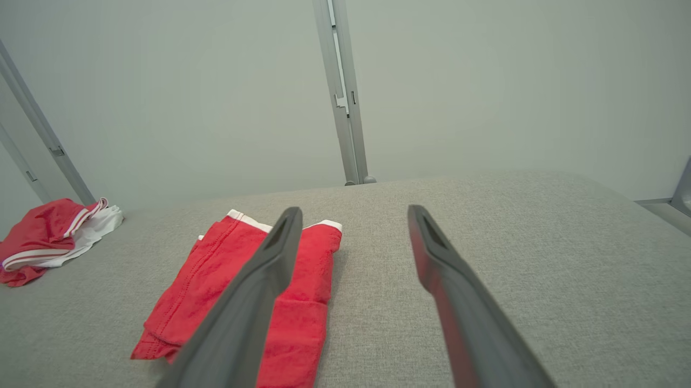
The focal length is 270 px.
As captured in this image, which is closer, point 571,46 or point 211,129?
point 571,46

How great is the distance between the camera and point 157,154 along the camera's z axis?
87.8 cm

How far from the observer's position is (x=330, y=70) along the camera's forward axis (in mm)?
718

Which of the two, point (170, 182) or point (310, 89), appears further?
point (170, 182)

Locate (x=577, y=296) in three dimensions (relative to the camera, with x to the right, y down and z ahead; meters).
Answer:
(0.210, 0.094, 0.235)

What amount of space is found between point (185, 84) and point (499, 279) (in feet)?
2.934

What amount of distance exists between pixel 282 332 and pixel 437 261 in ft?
0.599

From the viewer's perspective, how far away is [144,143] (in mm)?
861

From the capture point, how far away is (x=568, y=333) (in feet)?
0.682

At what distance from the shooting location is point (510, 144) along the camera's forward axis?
759 millimetres

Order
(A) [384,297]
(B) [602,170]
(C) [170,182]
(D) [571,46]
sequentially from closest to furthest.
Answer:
(A) [384,297] → (D) [571,46] → (B) [602,170] → (C) [170,182]

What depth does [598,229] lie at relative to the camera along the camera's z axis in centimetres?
30.8

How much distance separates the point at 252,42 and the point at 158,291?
644mm

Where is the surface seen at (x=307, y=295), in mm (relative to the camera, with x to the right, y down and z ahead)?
(-35, 94, 244)

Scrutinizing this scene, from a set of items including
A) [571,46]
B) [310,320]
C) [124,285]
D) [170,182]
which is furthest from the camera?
[170,182]

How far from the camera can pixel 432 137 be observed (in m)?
0.776

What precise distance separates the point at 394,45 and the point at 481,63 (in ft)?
0.751

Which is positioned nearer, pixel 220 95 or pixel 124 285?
pixel 124 285

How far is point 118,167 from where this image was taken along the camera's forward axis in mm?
912

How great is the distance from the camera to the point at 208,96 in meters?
0.773

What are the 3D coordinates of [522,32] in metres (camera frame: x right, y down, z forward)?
(0.431, -0.393, 0.635)

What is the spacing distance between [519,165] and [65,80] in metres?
1.420
